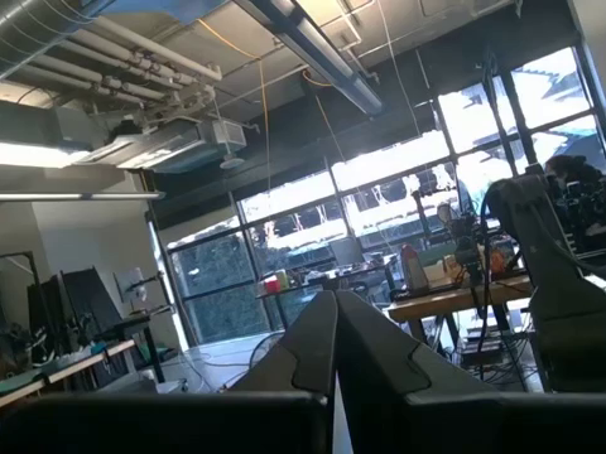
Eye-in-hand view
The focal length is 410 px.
Operator: At what distance from the camera does the surface at 11,397 appear?
[A] 9ft
[B] 21ft
Robot: [A]
Operator: Report the depth value at the surface at 164,43.
[A] 19ft
[B] 11ft
Robot: [B]
Operator: Is the surface at 46,88 nearer to the camera than the surface at 432,140, or the other way round?
[A] the surface at 432,140
[B] the surface at 46,88
Robot: [B]
Operator: How far is the surface at 46,88 located from the surface at 461,59?
[A] 13ft
[B] 6ft
Robot: [A]
Operator: what is distance of the surface at 465,115 to the camera
[A] 14ft
[B] 28ft
[C] 56ft
Robot: [A]
Operator: Find the depth of the surface at 548,42.
[A] 7ft
[B] 13ft
[C] 3ft
Robot: [B]
